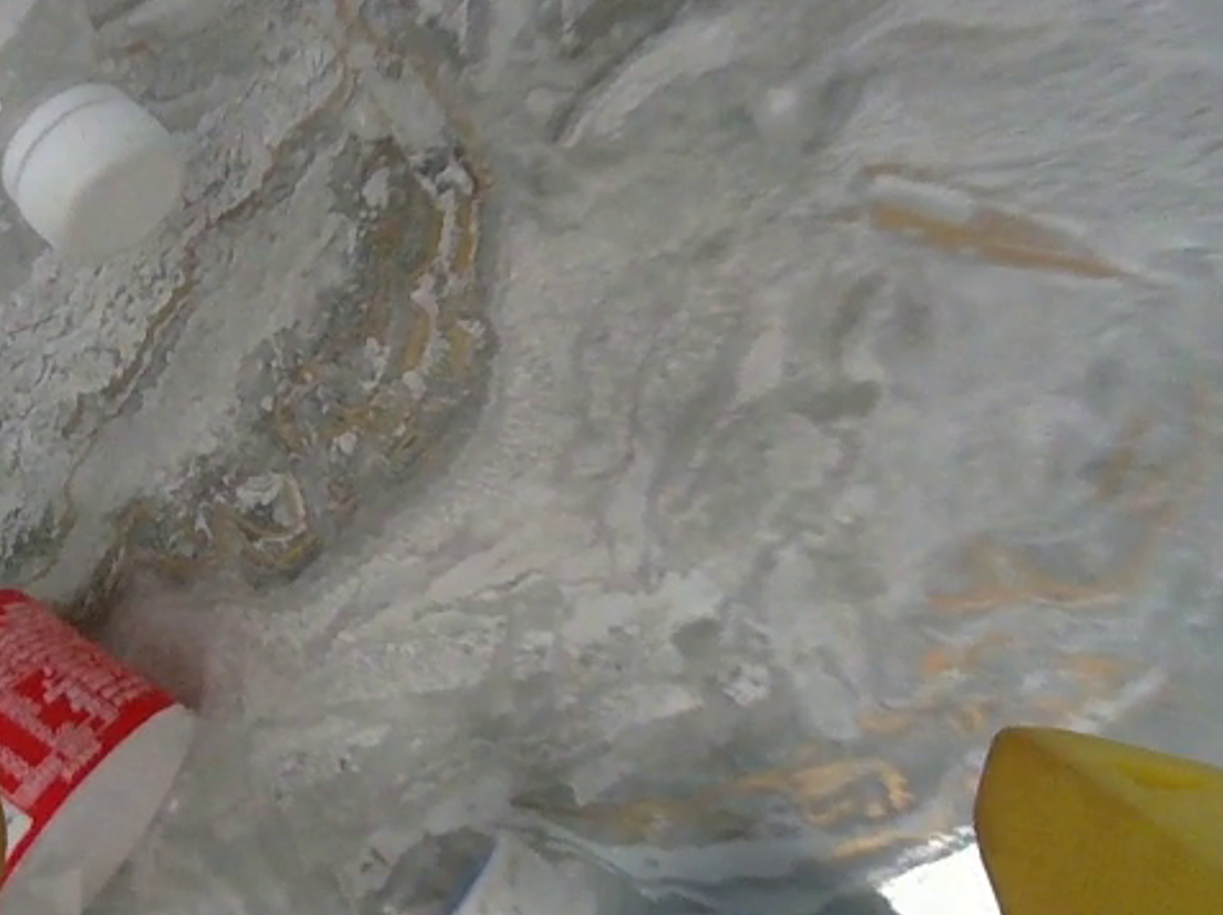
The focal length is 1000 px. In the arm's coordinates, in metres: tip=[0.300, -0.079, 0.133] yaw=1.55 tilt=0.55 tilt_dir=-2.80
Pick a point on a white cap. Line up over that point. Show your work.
White cap: at (93, 167)
Going straight down, the gripper lands at: (610, 615)
Offset right in the picture ~ -0.088 m
Offset up in the picture ~ 0.088 m
Picture right, in the arm's axes = (cos(yaw), sin(yaw)) = (cos(1.55), sin(1.55)) = (0.021, 1.000)
Picture up, in the arm's axes = (-sin(yaw), cos(yaw)) = (-1.000, 0.021)
Move = offset right * picture right + offset up * picture up = -0.088 * (0.021, 1.000) + 0.088 * (-1.000, 0.021) = (-0.090, -0.086) m
Goal = tip + move = (0.300, -0.079) + (-0.090, -0.086) = (0.210, -0.165) m
Distance to move = sqrt((-0.090)**2 + (-0.086)**2) = 0.124 m
Lined up before the move (within 0.02 m)? 0.124 >= 0.02, so no
